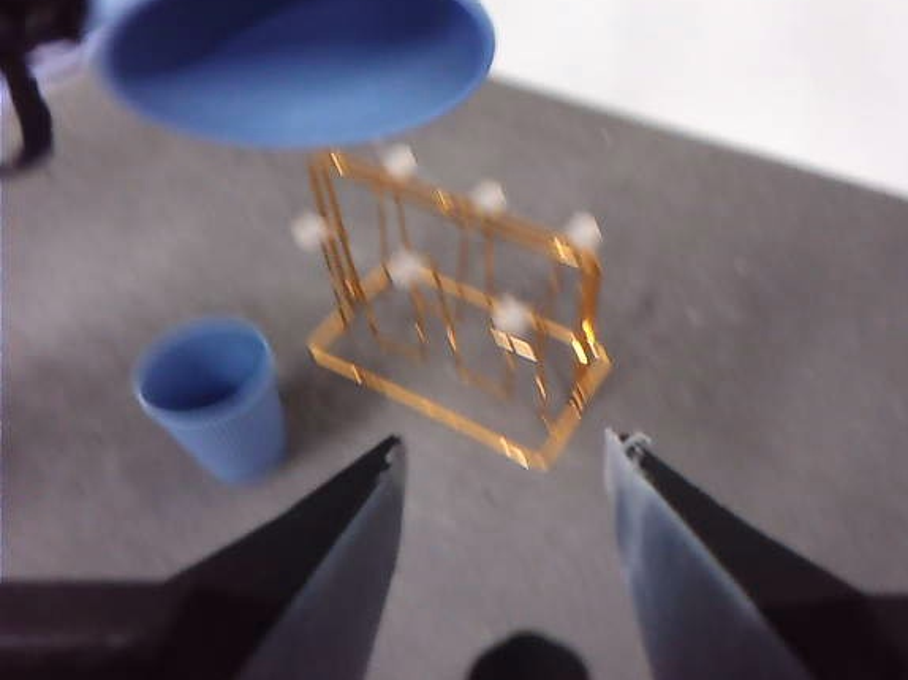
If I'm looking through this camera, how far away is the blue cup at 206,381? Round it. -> That's 0.50 meters.
